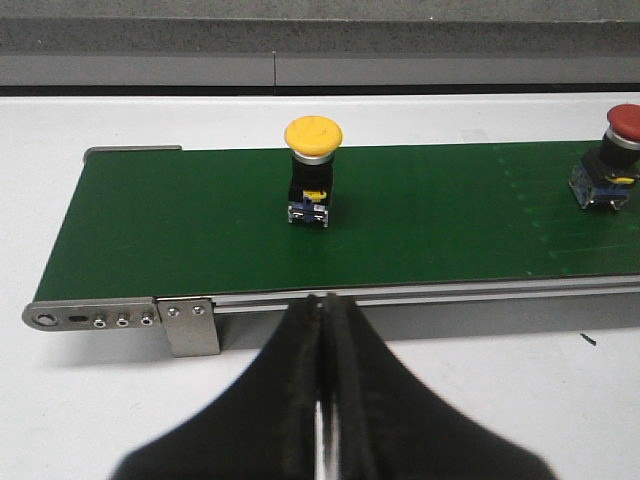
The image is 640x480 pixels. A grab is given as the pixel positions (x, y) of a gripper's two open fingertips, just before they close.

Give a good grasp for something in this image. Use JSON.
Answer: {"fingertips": [[269, 166], [355, 168]]}

